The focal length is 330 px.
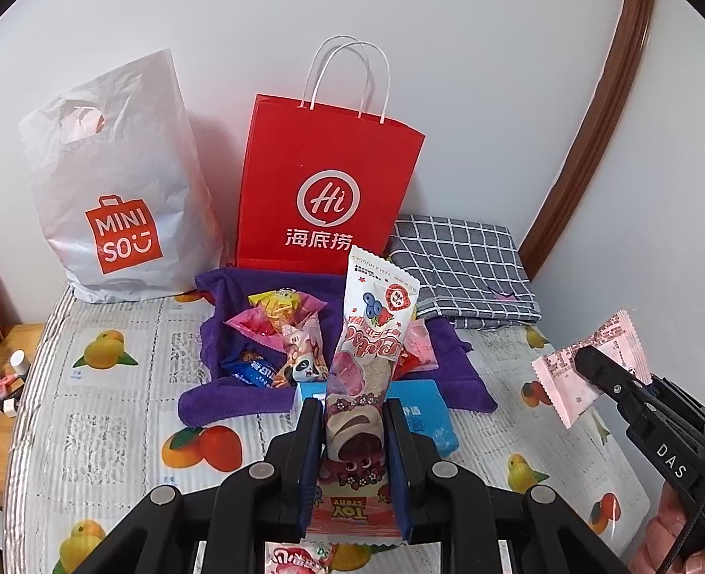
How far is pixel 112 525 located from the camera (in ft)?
0.55

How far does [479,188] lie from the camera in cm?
62.7

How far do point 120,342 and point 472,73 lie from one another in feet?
2.21

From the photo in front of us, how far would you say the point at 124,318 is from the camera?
35.9 centimetres

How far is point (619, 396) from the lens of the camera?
131 millimetres

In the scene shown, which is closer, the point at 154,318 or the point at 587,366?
the point at 587,366

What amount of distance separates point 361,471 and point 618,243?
77.2 cm

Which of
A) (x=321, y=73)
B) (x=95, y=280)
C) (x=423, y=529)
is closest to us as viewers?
(x=423, y=529)

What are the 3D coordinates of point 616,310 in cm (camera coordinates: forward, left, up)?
(55.9, -59.4, -3.3)

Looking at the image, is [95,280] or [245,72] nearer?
[95,280]

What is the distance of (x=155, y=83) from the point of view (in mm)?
232

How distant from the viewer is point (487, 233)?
669 millimetres

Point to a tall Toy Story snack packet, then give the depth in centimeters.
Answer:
(378, 317), 11.6 centimeters

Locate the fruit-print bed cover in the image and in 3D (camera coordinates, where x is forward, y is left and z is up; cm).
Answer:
[107, 424], at (24.3, 25.3, -13.2)

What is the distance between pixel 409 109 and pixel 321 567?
0.61m

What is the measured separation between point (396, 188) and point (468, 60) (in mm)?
289

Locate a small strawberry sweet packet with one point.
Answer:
(298,573)

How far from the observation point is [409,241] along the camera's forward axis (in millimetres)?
582

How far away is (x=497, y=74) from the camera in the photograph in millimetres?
464

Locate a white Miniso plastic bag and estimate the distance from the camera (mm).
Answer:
(118,195), 287 mm

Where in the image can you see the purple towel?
(229, 408)

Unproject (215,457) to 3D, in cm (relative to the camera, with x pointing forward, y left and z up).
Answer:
(26.3, 13.3, -16.1)

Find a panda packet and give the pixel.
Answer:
[298, 371]
